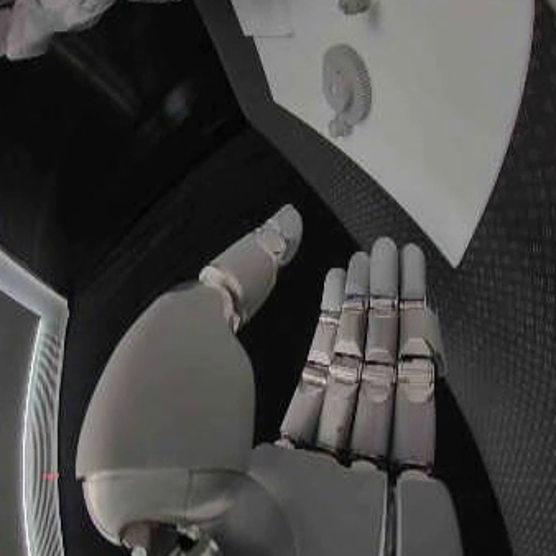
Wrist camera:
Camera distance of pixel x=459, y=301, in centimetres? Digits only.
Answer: 15.9
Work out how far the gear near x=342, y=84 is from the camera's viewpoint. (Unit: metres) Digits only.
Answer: 0.162
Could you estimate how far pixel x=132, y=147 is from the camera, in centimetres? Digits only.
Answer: 81.5
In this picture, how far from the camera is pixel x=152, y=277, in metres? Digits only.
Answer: 0.878
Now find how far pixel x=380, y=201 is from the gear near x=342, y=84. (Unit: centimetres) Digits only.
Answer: 10.6
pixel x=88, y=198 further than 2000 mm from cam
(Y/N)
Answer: N.
